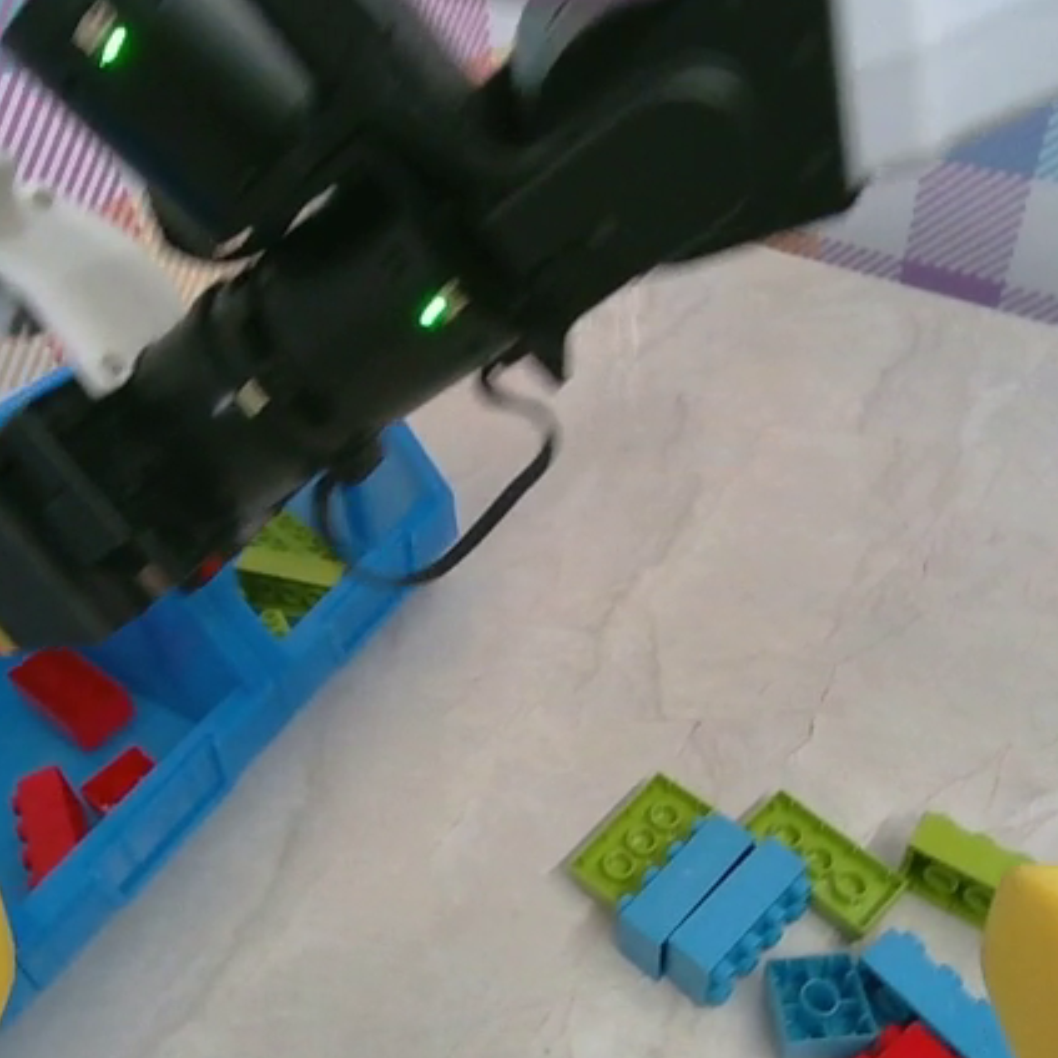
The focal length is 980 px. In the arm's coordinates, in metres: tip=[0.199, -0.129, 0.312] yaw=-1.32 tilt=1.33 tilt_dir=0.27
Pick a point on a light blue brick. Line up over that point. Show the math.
Light blue brick: pixel (814, 994)
Spot straight below the gripper: below the picture
Error right in the picture ≈ 0.097 m
Error up in the picture ≈ 0.123 m
Picture right, in the arm's axes = (cos(yaw), sin(yaw)) = (cos(-1.32), sin(-1.32)) = (0.248, -0.969)
Picture up, in the arm's axes = (-sin(yaw), cos(yaw)) = (0.969, 0.248)
Move = error right · picture right + error up · picture up = 0.097 · (0.248, -0.969) + 0.123 · (0.969, 0.248) = (0.143, -0.063) m
New position = tip + move = (0.199, -0.129) + (0.143, -0.063) = (0.342, -0.192) m
Distance to move = √(0.143² + (-0.063)²) = 0.156 m
Lined up to begin with (within 0.02 m)? 0.156 ≥ 0.02, so no
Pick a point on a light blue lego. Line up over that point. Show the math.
Light blue lego: pixel (697, 864)
Spot straight below the gripper: below the picture
Error right in the picture ≈ 0.060 m
Error up in the picture ≈ 0.170 m
Picture right, in the arm's axes = (cos(yaw), sin(yaw)) = (cos(-1.32), sin(-1.32)) = (0.248, -0.969)
Picture up, in the arm's axes = (-sin(yaw), cos(yaw)) = (0.969, 0.248)
Move = error right · picture right + error up · picture up = 0.060 · (0.248, -0.969) + 0.170 · (0.969, 0.248) = (0.180, -0.016) m
New position = tip + move = (0.199, -0.129) + (0.180, -0.016) = (0.379, -0.145) m
Distance to move = √(0.180² + (-0.016)²) = 0.181 m
Lined up to begin with (within 0.02 m)? 0.181 ≥ 0.02, so no
